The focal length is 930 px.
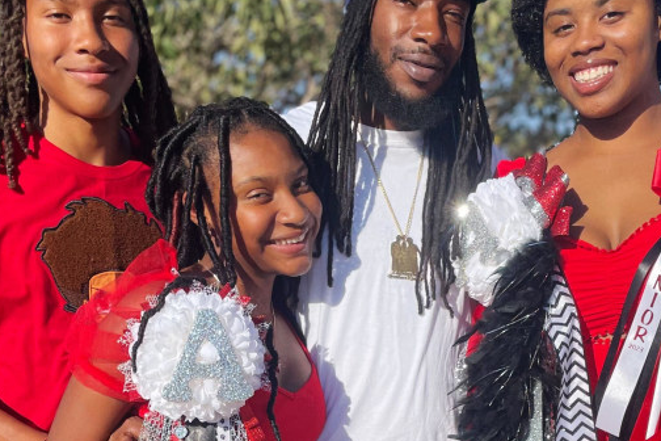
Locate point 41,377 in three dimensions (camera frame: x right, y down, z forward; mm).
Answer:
(-646, 351, 2113)

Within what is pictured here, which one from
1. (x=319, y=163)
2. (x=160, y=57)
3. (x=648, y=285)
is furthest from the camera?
(x=160, y=57)

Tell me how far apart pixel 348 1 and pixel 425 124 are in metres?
0.45

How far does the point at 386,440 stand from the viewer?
86.3 inches

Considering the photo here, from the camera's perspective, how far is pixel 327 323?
2291 millimetres

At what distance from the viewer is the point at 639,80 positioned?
7.24 feet

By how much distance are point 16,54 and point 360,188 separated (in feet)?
3.03

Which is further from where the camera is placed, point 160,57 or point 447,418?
point 160,57

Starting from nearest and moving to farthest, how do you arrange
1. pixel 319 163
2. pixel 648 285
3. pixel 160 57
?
pixel 648 285 < pixel 319 163 < pixel 160 57

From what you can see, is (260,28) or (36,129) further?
(260,28)

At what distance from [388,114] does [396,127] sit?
0.06 metres

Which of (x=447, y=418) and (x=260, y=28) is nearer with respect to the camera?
(x=447, y=418)

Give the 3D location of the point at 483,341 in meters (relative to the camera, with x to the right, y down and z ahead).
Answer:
(0.36, 0.28, 2.16)

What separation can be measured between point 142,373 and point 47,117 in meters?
0.88

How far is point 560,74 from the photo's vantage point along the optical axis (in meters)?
2.29

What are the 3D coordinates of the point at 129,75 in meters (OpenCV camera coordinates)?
(-0.50, -0.36, 2.35)

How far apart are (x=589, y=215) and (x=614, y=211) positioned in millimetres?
61

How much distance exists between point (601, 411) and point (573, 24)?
3.03ft

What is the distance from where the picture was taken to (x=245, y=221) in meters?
2.06

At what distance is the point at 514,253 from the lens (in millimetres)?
2141

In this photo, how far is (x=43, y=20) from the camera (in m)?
2.25

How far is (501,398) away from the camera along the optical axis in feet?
6.94

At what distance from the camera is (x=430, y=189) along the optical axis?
244 cm
